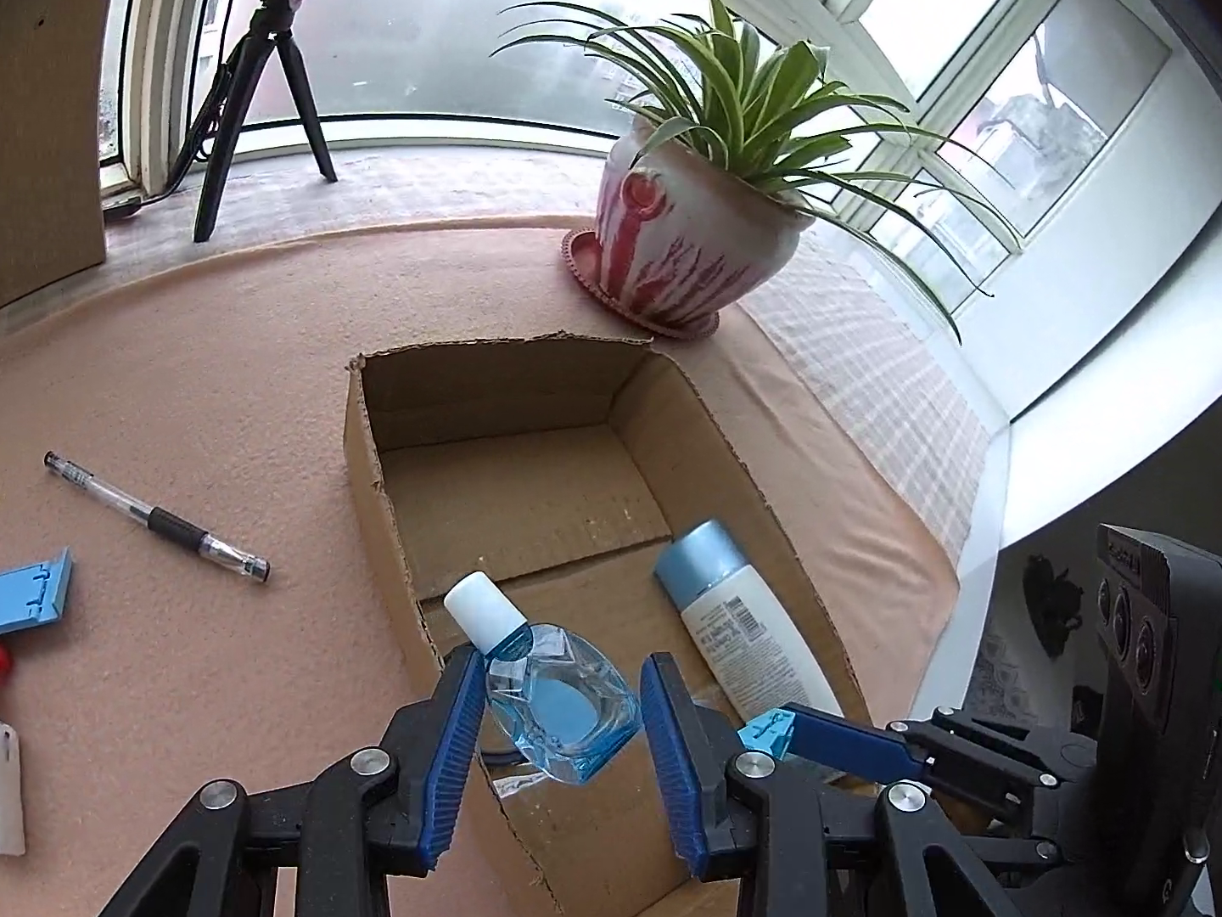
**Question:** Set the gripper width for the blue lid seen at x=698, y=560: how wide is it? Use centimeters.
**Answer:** 2.8

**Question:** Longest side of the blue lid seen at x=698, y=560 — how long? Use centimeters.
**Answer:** 4.1

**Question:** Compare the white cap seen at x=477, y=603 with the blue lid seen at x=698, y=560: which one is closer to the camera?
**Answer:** white cap

